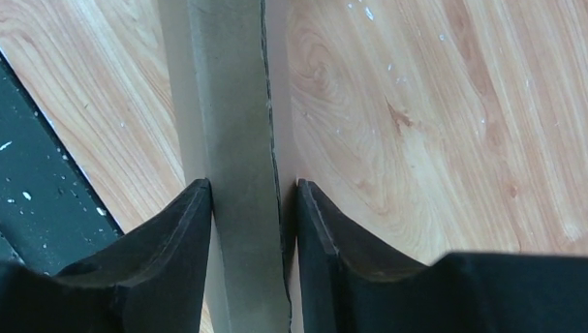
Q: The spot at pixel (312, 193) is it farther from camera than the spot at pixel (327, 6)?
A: no
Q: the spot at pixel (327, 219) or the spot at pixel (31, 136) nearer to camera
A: The spot at pixel (327, 219), by the look of it.
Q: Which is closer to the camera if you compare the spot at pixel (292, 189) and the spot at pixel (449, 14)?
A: The spot at pixel (292, 189), by the look of it.
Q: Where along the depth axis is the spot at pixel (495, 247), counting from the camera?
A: 343 millimeters.
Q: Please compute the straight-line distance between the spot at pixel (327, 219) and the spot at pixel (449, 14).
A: Straight line: 229 millimeters.
